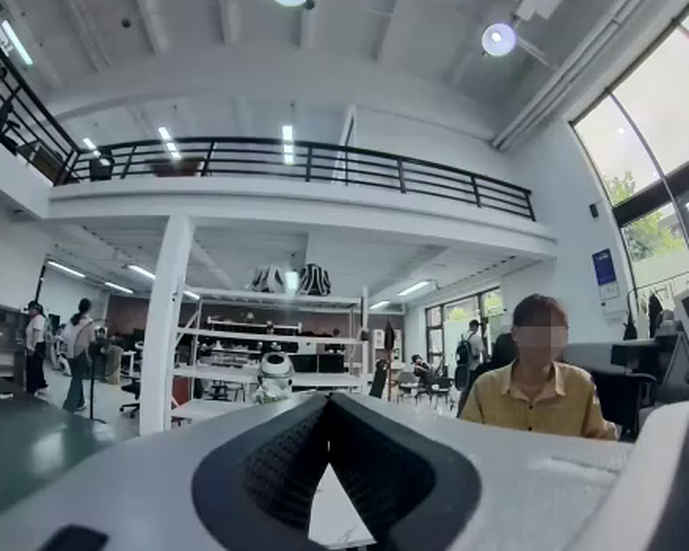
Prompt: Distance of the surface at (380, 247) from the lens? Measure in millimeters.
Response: The camera is 3579mm from the surface at (380, 247).

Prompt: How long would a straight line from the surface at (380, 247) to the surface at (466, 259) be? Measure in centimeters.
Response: It comes to 168.3cm.

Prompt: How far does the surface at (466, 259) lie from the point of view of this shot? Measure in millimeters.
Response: Maybe 3980mm.

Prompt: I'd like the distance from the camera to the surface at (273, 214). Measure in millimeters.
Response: I'd estimate 2389mm.

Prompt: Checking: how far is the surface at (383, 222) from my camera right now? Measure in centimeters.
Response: It's about 259.9cm away.

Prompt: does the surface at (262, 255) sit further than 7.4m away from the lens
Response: No

